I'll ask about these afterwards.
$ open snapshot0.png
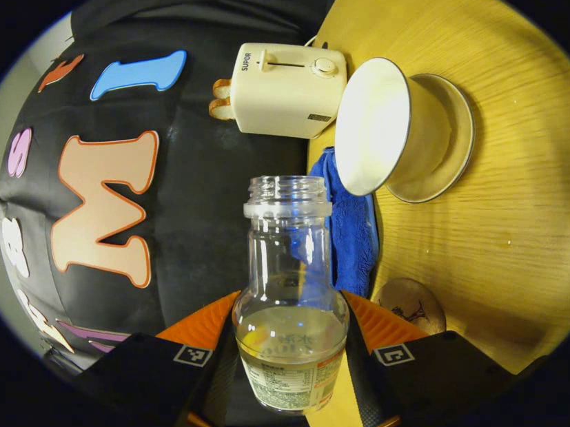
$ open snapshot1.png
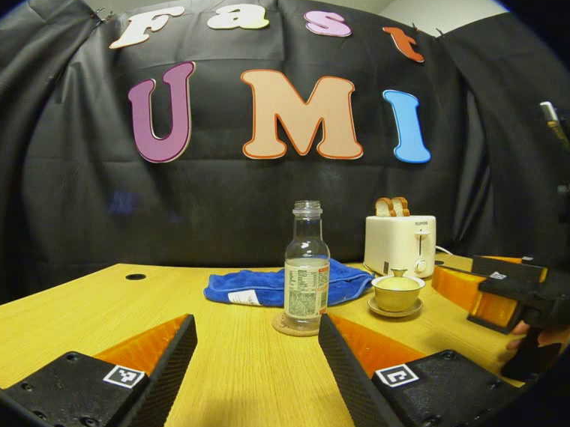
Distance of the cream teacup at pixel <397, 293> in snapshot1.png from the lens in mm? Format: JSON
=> {"value_mm": 307}
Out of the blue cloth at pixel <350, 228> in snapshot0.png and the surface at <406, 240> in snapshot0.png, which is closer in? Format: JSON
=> {"value": "surface at <406, 240> in snapshot0.png"}
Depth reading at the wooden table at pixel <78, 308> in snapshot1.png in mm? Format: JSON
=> {"value_mm": 274}
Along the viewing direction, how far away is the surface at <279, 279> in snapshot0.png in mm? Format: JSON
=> {"value_mm": 89}
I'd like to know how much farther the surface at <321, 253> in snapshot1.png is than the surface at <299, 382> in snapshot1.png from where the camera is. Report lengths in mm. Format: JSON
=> {"value_mm": 127}
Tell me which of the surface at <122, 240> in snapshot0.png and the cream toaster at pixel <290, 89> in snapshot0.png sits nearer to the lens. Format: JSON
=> {"value": "cream toaster at pixel <290, 89> in snapshot0.png"}
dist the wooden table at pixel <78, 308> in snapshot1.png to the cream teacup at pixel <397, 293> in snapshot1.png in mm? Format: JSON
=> {"value_mm": 534}
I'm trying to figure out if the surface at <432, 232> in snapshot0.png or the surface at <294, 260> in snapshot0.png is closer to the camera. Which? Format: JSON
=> {"value": "surface at <294, 260> in snapshot0.png"}
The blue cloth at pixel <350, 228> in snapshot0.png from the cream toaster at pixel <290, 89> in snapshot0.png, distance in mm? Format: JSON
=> {"value_mm": 200}
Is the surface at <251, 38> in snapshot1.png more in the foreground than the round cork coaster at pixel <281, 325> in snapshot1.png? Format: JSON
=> {"value": false}
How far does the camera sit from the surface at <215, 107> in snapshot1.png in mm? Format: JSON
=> {"value_mm": 598}
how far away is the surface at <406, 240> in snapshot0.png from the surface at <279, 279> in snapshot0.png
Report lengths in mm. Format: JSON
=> {"value_mm": 133}
